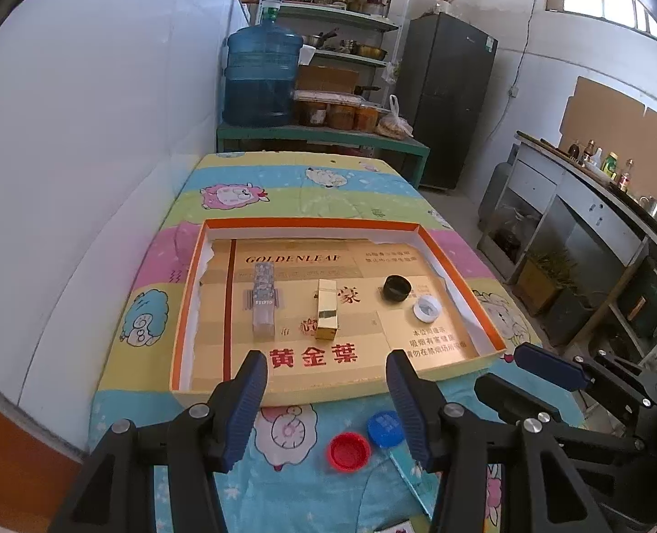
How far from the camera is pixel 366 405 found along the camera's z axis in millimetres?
204

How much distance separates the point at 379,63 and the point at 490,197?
1217 mm

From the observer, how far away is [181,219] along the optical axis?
379 mm

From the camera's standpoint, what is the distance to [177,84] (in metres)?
0.36

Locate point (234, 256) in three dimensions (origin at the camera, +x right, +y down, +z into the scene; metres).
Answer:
(-0.113, -0.012, 0.322)

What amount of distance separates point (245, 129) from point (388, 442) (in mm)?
965

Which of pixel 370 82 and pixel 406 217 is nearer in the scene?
pixel 406 217

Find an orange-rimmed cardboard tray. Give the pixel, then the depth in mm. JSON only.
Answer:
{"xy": [186, 312], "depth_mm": 220}

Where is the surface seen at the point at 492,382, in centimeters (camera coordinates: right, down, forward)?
(9.0, 6.2, 12.4)

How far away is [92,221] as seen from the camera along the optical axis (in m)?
0.19

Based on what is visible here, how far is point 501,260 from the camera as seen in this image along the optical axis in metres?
1.36

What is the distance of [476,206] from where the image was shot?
6.872 feet

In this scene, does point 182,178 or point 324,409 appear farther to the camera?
point 182,178

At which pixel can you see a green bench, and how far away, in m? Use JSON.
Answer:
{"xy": [323, 135], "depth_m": 0.923}

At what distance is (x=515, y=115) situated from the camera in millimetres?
1560

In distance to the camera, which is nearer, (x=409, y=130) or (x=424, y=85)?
(x=409, y=130)

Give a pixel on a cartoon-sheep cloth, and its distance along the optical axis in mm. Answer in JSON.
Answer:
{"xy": [295, 185], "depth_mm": 516}

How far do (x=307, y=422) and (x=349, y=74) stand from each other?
1163 millimetres

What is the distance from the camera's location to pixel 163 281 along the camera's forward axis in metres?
0.27

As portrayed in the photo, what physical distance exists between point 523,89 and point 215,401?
2458 millimetres
